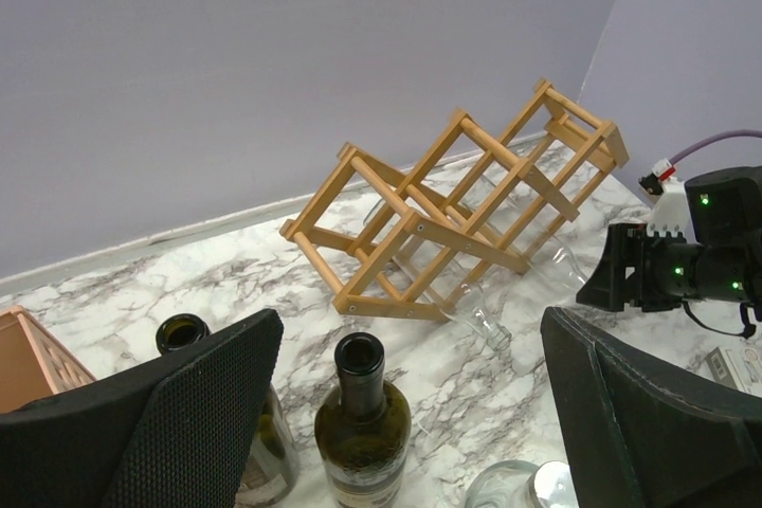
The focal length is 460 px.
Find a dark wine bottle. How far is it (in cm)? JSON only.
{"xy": [364, 424], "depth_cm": 31.8}
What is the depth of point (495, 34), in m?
0.736
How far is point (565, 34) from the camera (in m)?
0.815
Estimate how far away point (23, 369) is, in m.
0.308
